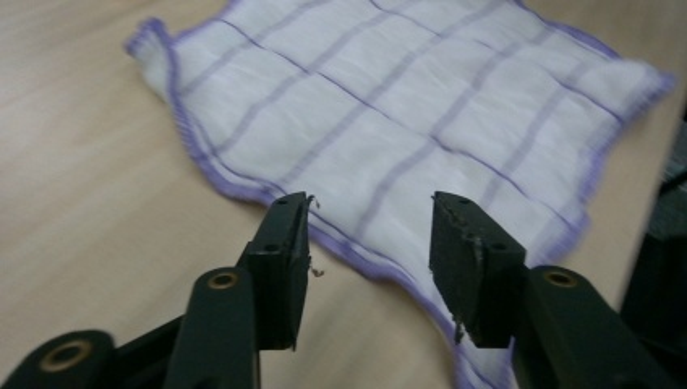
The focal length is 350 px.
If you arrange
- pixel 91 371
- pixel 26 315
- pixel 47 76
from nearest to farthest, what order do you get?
pixel 91 371
pixel 26 315
pixel 47 76

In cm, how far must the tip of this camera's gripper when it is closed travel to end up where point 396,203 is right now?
5.7

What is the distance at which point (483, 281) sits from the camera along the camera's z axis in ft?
0.23

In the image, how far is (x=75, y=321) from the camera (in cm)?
13.0

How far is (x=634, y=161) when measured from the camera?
194 millimetres

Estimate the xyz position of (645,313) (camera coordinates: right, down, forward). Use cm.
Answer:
(20.0, 7.9, 23.1)

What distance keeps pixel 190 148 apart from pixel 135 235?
50 mm

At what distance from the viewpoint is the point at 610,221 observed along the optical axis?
0.17m

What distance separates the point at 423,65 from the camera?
225 mm

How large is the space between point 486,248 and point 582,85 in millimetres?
216

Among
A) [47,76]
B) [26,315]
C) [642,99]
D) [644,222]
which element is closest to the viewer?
[26,315]

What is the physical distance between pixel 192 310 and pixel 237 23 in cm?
22.5

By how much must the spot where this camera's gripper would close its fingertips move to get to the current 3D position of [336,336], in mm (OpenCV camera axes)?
(-12, 47, 20)

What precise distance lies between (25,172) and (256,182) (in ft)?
0.35

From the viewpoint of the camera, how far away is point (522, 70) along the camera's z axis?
0.754 ft

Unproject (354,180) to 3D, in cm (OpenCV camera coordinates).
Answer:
(0.5, -0.7, 17.3)

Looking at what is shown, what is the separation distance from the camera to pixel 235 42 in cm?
22.3

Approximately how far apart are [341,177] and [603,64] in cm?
20.8

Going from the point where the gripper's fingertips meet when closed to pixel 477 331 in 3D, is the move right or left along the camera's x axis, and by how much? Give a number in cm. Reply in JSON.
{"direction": "right", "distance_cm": 1.9}

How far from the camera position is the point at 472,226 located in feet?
0.27

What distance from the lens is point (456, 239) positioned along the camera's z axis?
3.30 inches

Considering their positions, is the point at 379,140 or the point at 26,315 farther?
the point at 379,140

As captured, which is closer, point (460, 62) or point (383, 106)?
point (383, 106)

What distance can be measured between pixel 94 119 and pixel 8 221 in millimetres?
62

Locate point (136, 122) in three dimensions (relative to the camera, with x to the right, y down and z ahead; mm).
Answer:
(-108, -38, 183)

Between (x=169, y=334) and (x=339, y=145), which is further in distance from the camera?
(x=339, y=145)

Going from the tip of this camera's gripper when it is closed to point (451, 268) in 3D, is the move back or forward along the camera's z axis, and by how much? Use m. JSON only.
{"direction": "back", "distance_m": 0.026}
